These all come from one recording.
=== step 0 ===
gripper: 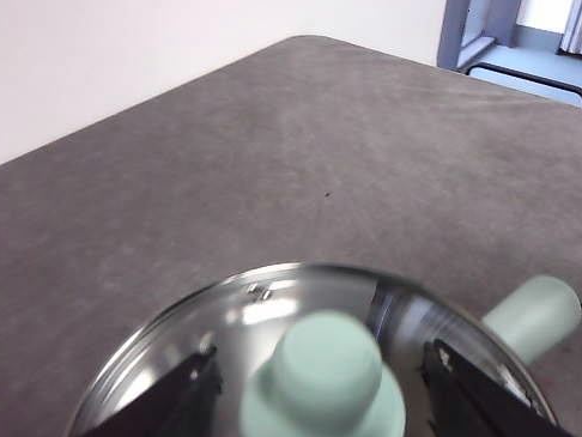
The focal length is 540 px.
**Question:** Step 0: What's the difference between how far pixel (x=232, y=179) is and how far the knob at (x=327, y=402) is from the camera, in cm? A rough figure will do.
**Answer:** Roughly 42cm.

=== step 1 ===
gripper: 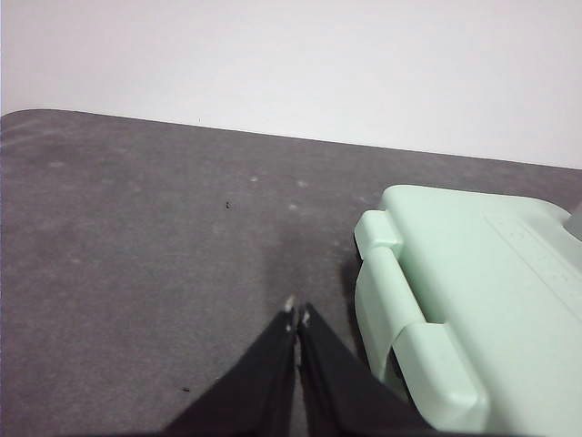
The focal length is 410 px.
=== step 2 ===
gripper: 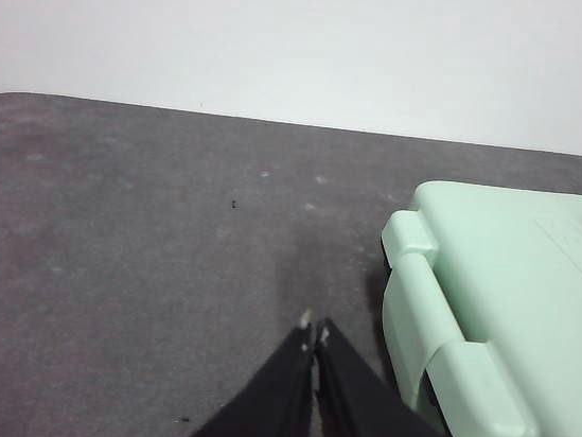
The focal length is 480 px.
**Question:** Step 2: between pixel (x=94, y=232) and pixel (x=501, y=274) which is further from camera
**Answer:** Pixel (x=94, y=232).

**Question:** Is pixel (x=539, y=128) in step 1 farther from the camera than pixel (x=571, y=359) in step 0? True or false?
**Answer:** True.

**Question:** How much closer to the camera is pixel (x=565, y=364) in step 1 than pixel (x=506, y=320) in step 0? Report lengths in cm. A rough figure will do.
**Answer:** 7cm.

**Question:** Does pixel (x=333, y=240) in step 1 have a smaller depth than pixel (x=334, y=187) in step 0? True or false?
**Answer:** True.

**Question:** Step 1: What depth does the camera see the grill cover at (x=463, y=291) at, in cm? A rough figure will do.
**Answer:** Roughly 23cm.

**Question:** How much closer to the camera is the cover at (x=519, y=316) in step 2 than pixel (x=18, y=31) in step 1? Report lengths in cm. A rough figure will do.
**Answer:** 38cm.

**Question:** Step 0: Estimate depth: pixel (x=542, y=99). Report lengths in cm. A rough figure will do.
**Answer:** Roughly 74cm.

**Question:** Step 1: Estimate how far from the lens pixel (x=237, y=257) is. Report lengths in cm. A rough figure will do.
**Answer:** Roughly 38cm.

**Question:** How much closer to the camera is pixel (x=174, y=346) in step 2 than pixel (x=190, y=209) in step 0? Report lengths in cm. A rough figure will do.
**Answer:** 23cm.

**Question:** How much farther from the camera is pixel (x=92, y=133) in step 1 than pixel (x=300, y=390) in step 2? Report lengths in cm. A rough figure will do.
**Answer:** 51cm.

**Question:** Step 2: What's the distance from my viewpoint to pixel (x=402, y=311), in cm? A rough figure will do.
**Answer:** Roughly 26cm.

